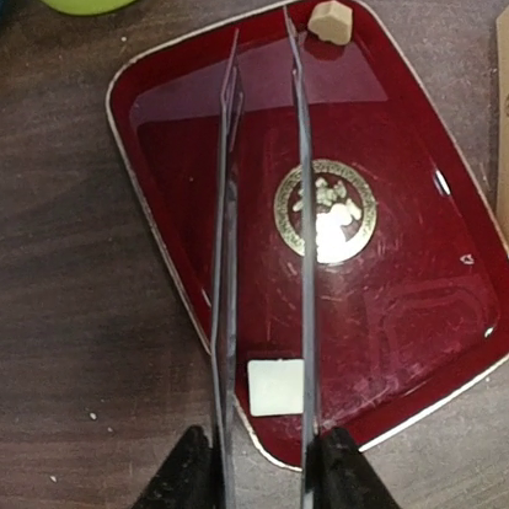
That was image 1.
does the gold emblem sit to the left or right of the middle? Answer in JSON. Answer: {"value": "right"}
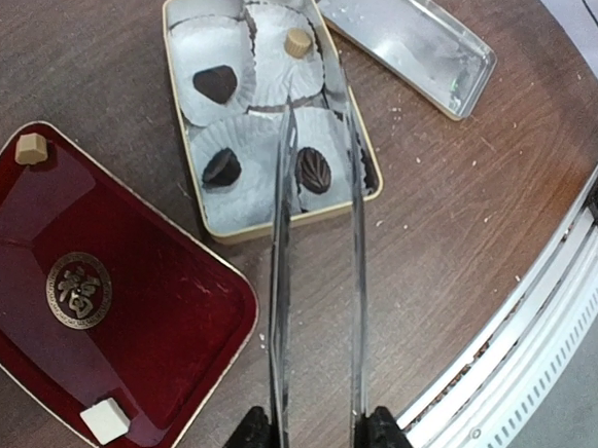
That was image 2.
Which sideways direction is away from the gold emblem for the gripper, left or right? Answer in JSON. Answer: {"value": "right"}
